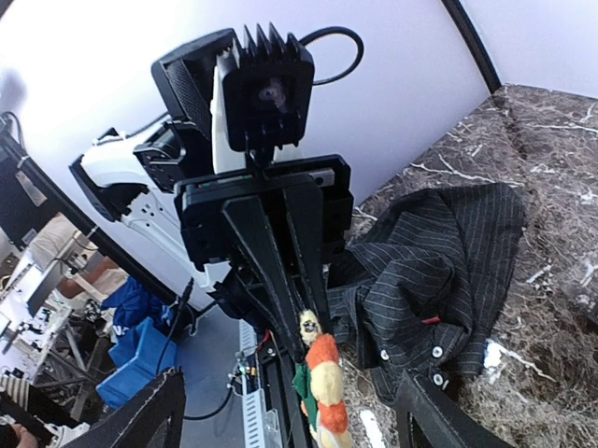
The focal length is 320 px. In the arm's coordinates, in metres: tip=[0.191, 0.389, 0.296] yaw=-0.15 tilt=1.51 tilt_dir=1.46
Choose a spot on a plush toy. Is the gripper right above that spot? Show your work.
Plush toy: at (319, 377)
Where the gripper would land: (326, 409)
Error right in the picture ~ 0.002 m
Error up in the picture ~ 0.010 m
Picture right, in the arm's axes = (cos(yaw), sin(yaw)) = (cos(-0.15), sin(-0.15)) = (0.989, -0.149)
Picture up, in the arm's axes = (-sin(yaw), cos(yaw)) = (0.149, 0.989)
Move = error right * picture right + error up * picture up = 0.002 * (0.989, -0.149) + 0.010 * (0.149, 0.989) = (0.003, 0.010) m
Goal = tip + move = (0.191, 0.389) + (0.003, 0.010) = (0.194, 0.399) m
Length of the move = sqrt(0.003**2 + 0.010**2) = 0.010 m
Lined up (within 0.02 m)? 0.010 < 0.02, so yes
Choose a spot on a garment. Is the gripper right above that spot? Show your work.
Garment: at (443, 273)
Where the gripper would land: (326, 409)
Error right in the picture ~ 0.068 m
Error up in the picture ~ 0.182 m
Picture right, in the arm's axes = (cos(yaw), sin(yaw)) = (cos(-0.15), sin(-0.15)) = (0.989, -0.149)
Picture up, in the arm's axes = (-sin(yaw), cos(yaw)) = (0.149, 0.989)
Move = error right * picture right + error up * picture up = 0.068 * (0.989, -0.149) + 0.182 * (0.149, 0.989) = (0.094, 0.170) m
Goal = tip + move = (0.191, 0.389) + (0.094, 0.170) = (0.285, 0.559) m
Length of the move = sqrt(0.094**2 + 0.170**2) = 0.194 m
Lined up (within 0.02 m)? 0.194 >= 0.02, so no
